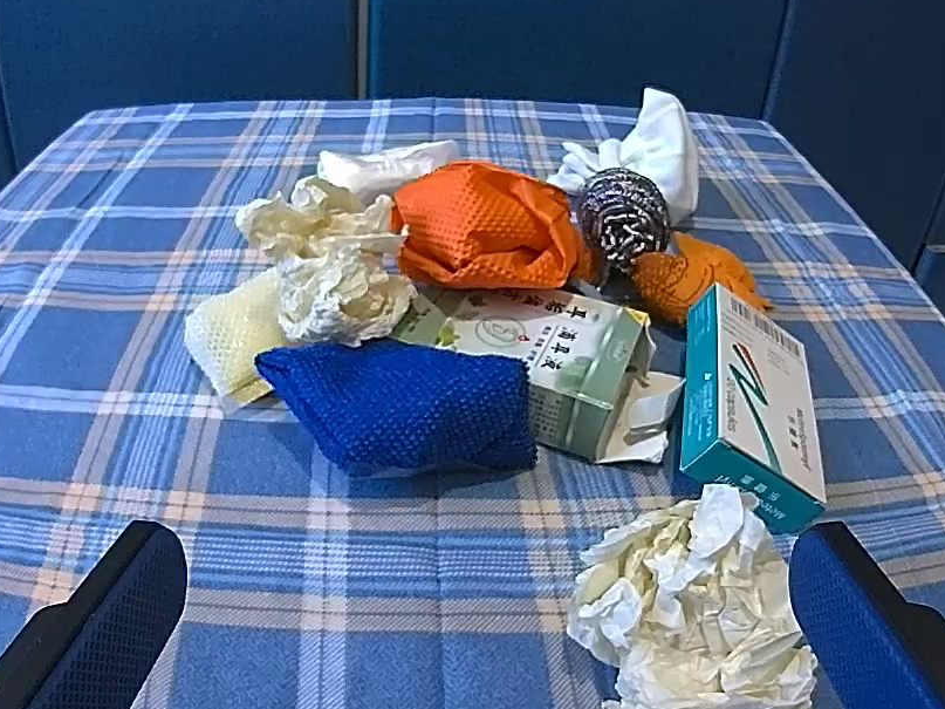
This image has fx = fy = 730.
Input: To tow the white tissue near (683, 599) toward the nearer side edge of the picture, do you pull it right?
Output: yes
Input: Is it false that the white tissue sits right of the photo's centre?
Output: no
